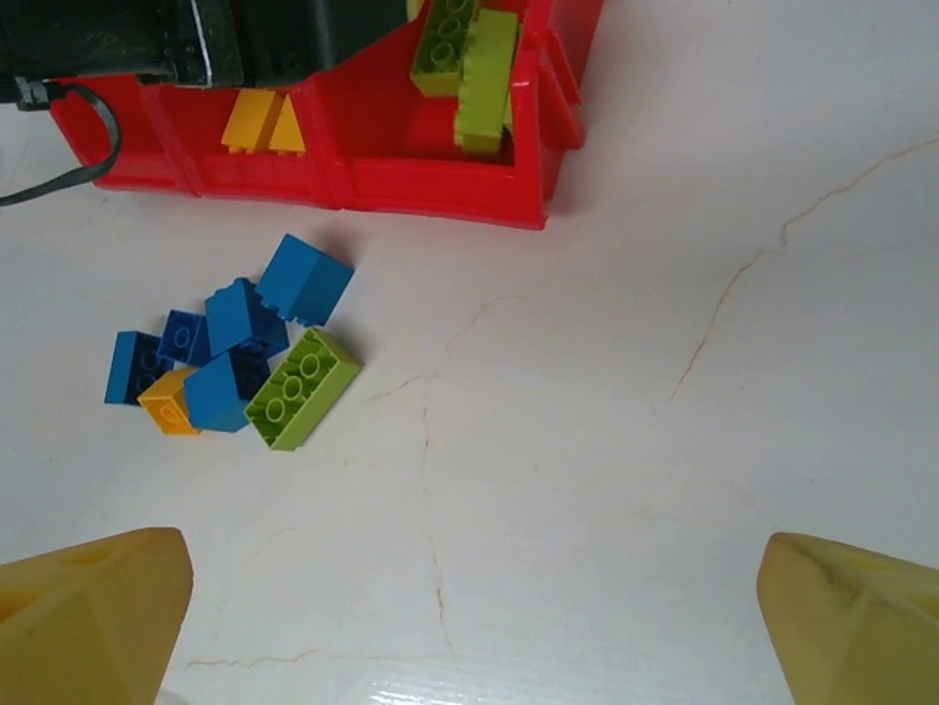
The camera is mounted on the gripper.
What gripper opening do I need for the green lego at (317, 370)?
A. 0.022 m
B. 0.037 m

B.

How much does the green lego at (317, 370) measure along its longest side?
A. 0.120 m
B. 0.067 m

B.

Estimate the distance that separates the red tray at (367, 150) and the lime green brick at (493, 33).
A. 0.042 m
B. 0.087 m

B.

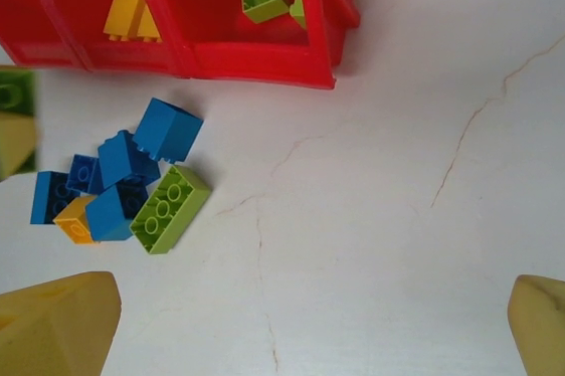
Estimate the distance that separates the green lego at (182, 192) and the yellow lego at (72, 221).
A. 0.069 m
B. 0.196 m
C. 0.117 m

C.

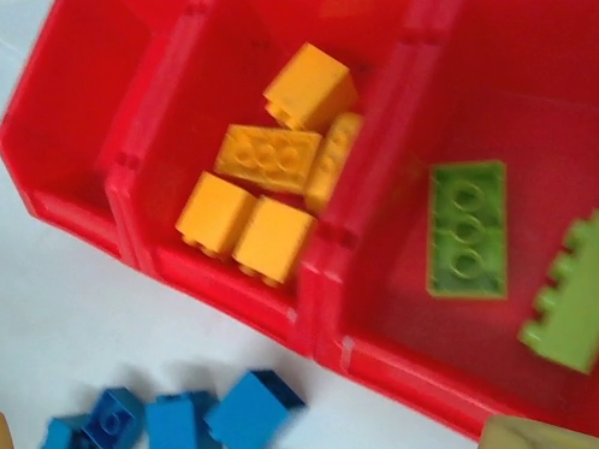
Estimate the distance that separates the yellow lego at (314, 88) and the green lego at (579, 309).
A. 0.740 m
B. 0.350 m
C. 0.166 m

C.

